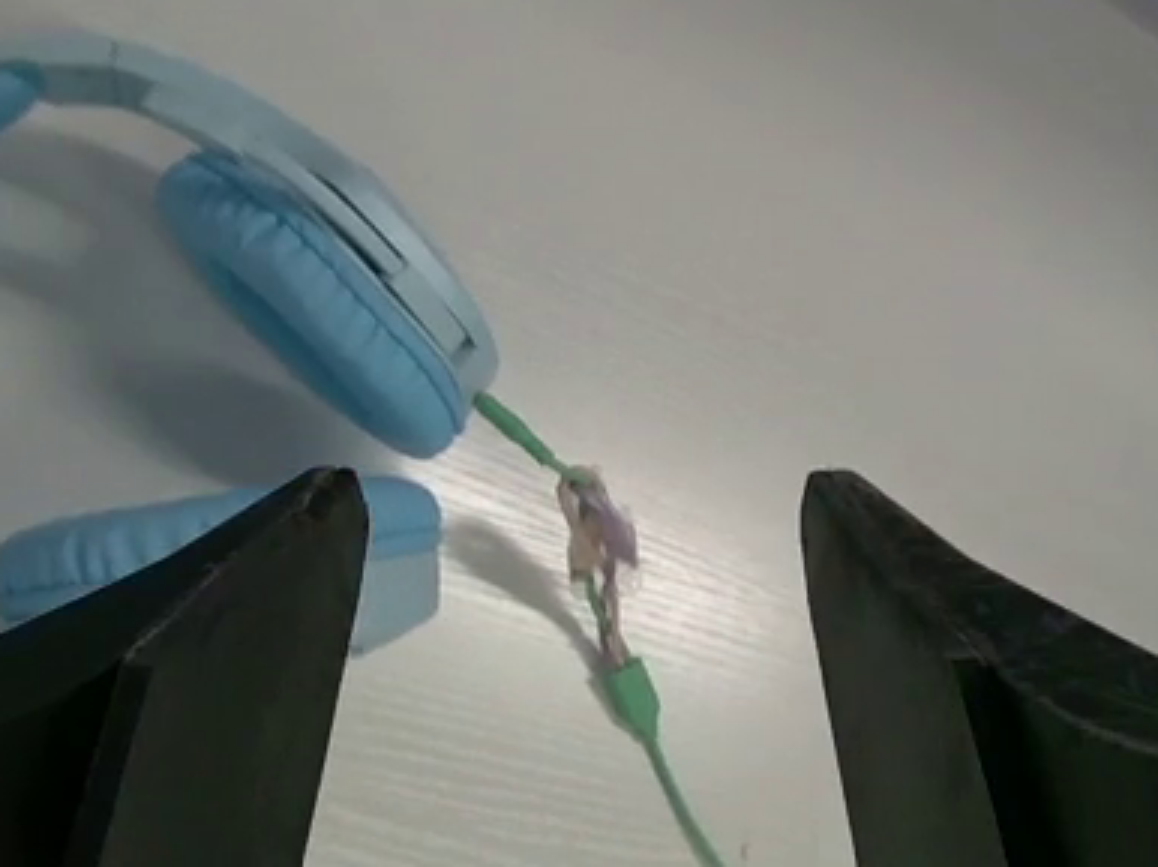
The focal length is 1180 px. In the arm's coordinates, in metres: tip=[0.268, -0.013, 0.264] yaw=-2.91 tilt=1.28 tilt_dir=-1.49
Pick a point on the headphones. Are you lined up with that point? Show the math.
Headphones: at (292, 232)
Spot straight below the gripper: (238, 667)
Error right in the picture ≈ -0.012 m, after correcting for the viewing angle (in raw pixels, the point is right of the landing spot)
Error up in the picture ≈ 0.105 m
Picture right, in the arm's axes = (cos(yaw), sin(yaw)) = (cos(-2.91), sin(-2.91)) = (-0.973, -0.230)
Picture up, in the arm's axes = (-sin(yaw), cos(yaw)) = (0.230, -0.973)
Move = error right × picture right + error up × picture up = -0.012 × (-0.973, -0.230) + 0.105 × (0.230, -0.973) = (0.036, -0.099) m
New position = tip + move = (0.268, -0.013) + (0.036, -0.099) = (0.304, -0.112) m
Length of the move = √(0.036² + (-0.099)²) = 0.105 m
Lined up (within 0.02 m)? 0.105 ≥ 0.02, so no
